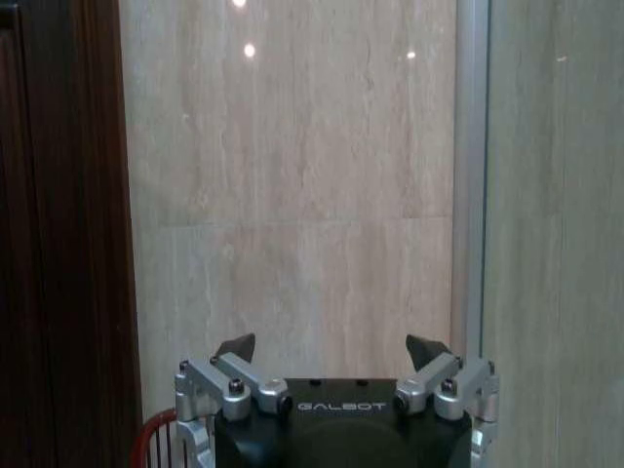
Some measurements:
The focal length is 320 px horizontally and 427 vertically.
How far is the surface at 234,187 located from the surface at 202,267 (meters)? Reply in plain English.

Around 0.098 meters.

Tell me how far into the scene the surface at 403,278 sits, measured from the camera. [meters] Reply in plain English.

Somewhere near 0.488 meters.

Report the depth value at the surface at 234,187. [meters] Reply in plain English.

0.454 meters, roughly.

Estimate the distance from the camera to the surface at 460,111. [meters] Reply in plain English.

Roughly 0.461 meters from the viewpoint.

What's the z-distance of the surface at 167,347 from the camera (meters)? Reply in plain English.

Looks like 0.456 meters.

